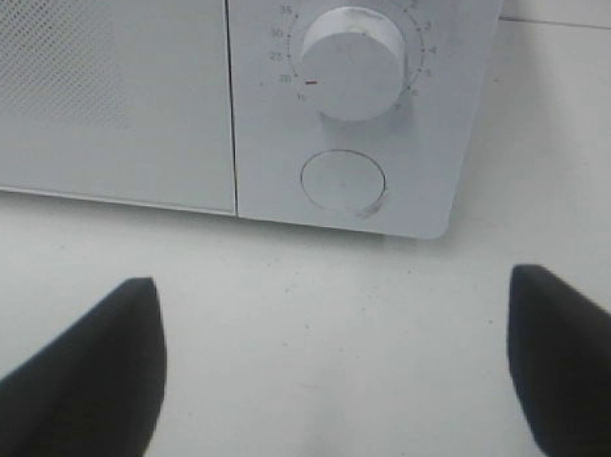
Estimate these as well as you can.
**Question:** In the wrist camera, up or down from the end effector centerline, how far is the timer knob? Roughly is fine. Reply in plain English.
**Answer:** Relative to where the jaws point in the wrist view, the timer knob is 2 cm up.

**Question:** side-to-side offset of the round door button from fingertips
Roughly is fine. Reply in plain English.
**Answer:** The off-center distance of the round door button from the gripper centerline is 1 cm right.

**Question:** How far left/right must the TCP travel to sit in line with the timer knob? Roughly is fine. Reply in plain English.
**Answer:** The horizontal offset in the image from the tool tip to the timer knob is 1 cm right.

